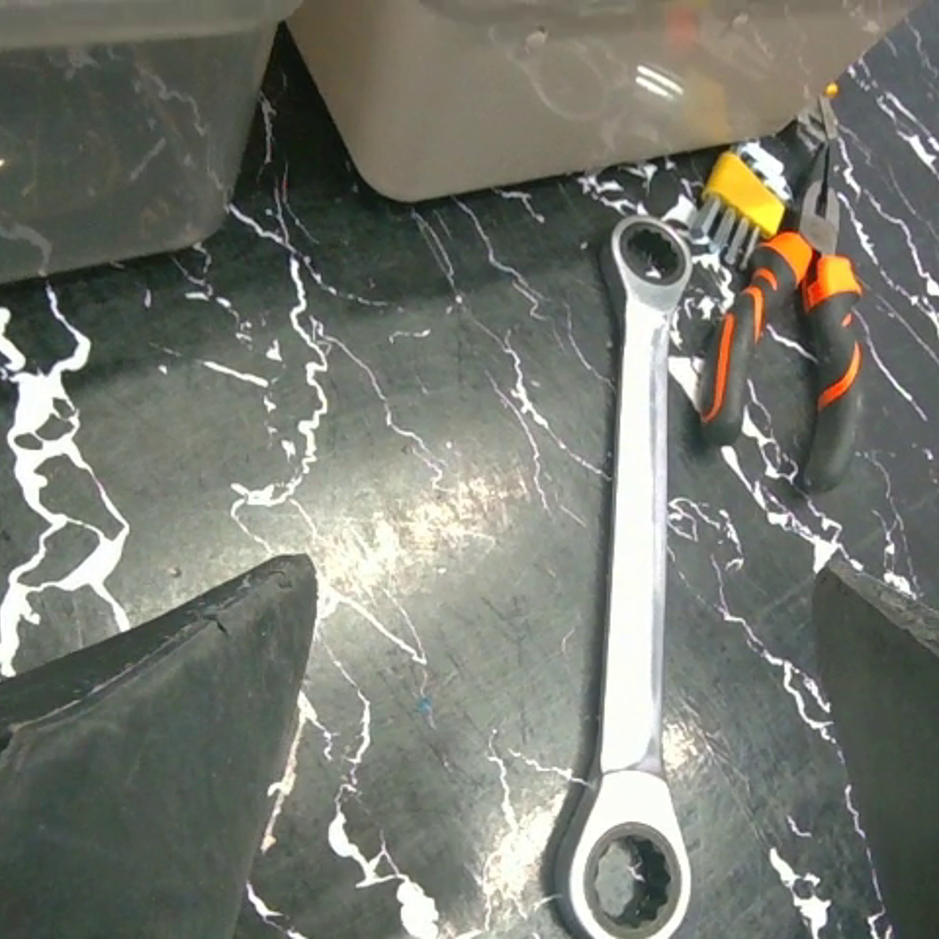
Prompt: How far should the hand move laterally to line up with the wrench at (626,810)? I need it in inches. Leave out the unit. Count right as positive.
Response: 0.7

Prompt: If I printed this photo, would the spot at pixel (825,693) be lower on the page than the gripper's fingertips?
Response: yes

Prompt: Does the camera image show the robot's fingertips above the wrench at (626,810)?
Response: yes

